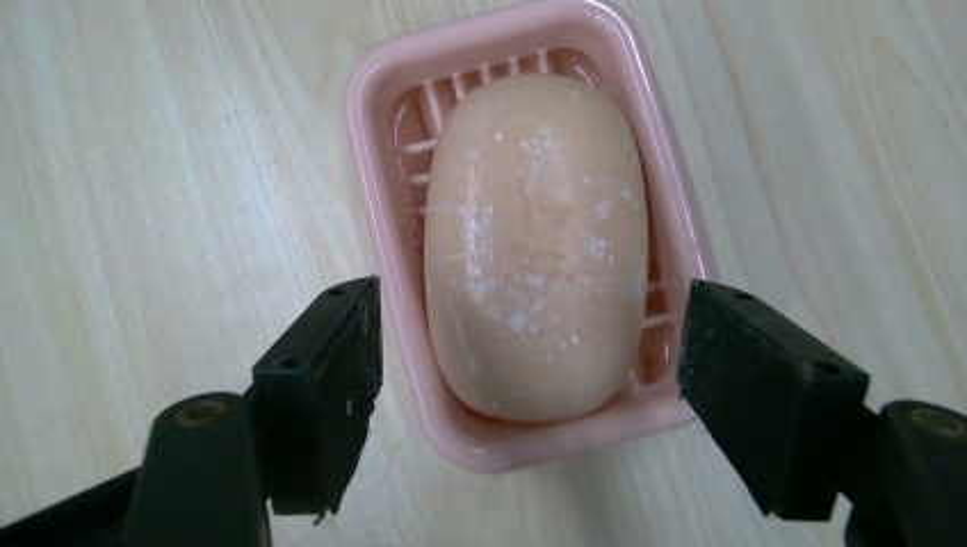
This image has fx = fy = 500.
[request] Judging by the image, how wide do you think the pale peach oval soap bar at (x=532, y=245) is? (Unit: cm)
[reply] Around 5.6 centimeters.
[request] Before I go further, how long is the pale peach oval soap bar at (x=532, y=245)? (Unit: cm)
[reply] Around 8.9 centimeters.
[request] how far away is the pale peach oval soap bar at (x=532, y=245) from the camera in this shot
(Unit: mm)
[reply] Around 120 millimeters.
